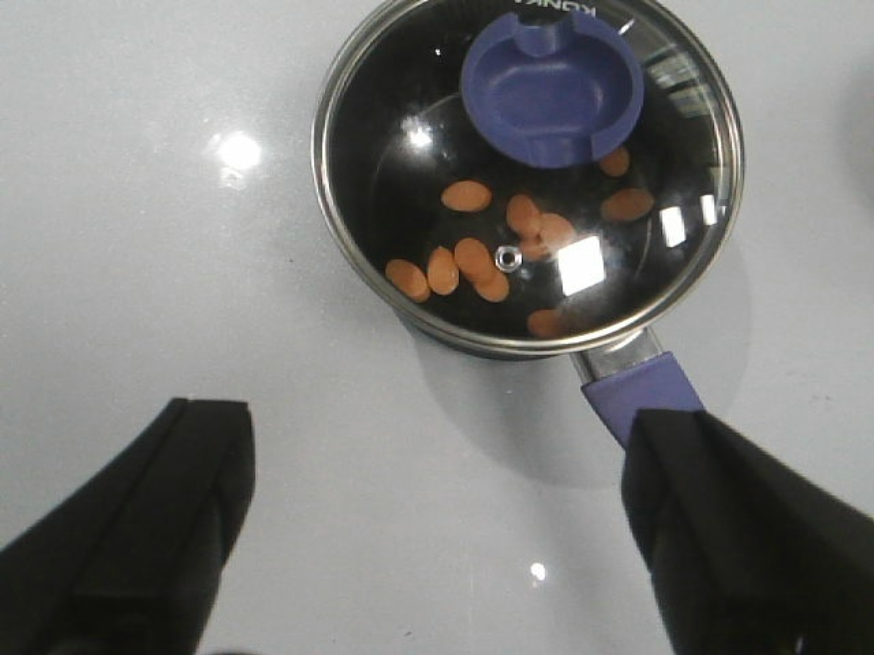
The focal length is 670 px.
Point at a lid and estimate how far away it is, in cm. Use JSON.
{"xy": [508, 255], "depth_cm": 33.6}
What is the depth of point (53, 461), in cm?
32.9
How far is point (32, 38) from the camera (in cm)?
38.2
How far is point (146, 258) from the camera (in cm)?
35.3
